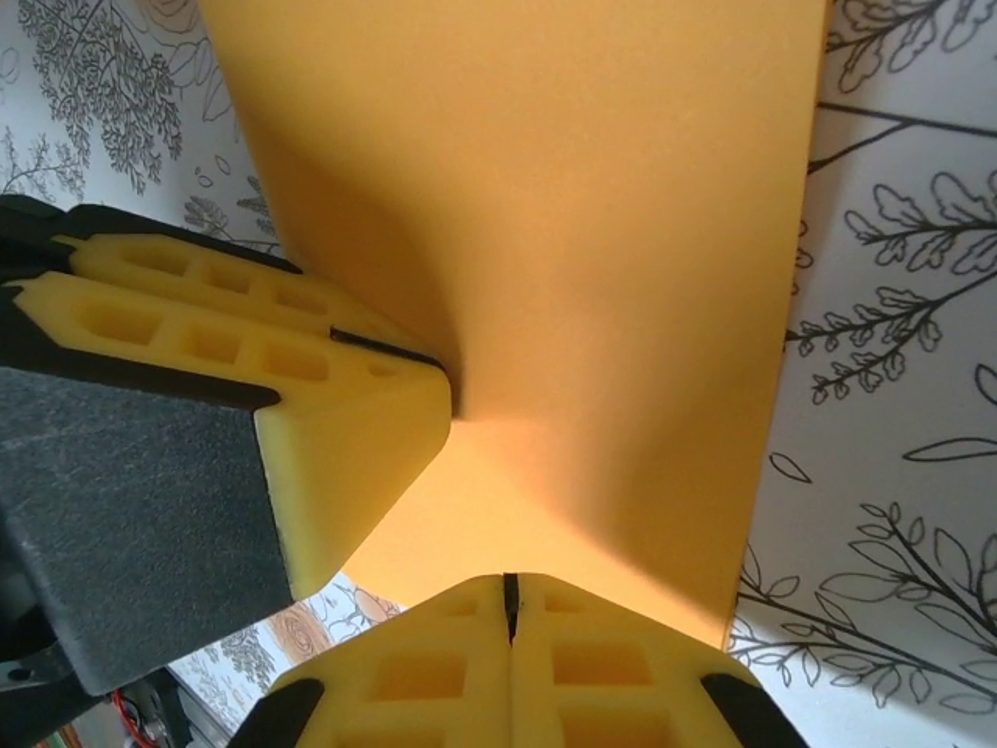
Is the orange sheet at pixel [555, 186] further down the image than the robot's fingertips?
no
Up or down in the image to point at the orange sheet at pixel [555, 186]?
up
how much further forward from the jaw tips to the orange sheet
0.019 m
